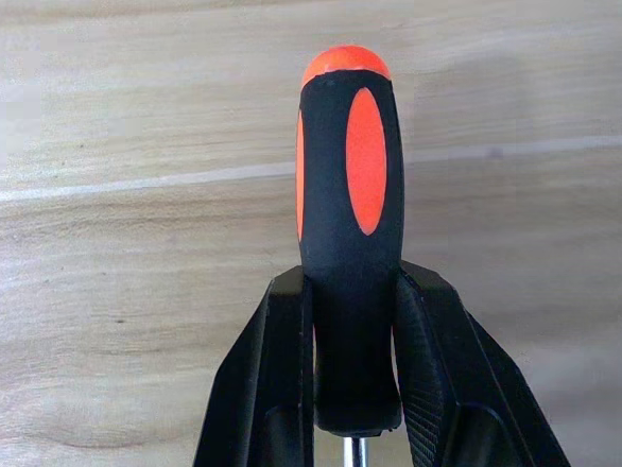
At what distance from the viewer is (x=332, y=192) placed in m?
0.087

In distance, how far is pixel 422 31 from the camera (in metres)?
0.144

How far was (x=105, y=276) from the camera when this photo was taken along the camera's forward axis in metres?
0.122

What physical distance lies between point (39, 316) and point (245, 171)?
0.244ft

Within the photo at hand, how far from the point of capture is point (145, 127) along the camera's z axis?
0.136 metres

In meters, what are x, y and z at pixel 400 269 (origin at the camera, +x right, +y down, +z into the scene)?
(0.019, 0.008, 0.090)

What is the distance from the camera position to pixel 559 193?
0.416 feet

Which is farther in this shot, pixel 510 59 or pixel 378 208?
pixel 510 59

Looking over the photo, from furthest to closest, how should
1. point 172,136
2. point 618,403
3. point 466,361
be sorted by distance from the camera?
point 172,136
point 618,403
point 466,361

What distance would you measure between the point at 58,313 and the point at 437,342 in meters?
0.108

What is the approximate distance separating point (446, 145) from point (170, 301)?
0.319ft

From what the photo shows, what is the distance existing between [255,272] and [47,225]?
6.7 centimetres

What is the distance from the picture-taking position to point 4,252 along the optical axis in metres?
0.125

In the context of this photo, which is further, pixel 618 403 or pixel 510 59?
pixel 510 59

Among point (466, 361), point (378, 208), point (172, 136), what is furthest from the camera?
point (172, 136)

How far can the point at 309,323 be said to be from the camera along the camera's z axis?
7.4 centimetres

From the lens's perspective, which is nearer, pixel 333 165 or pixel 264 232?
pixel 333 165

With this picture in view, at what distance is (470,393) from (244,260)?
77 mm

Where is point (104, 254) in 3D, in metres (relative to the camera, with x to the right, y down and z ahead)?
(-0.062, 0.006, 0.124)

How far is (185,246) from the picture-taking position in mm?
124

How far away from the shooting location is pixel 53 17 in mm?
147

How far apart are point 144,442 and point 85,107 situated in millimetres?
107

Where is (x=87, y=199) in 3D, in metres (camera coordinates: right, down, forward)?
(-0.070, -0.011, 0.129)
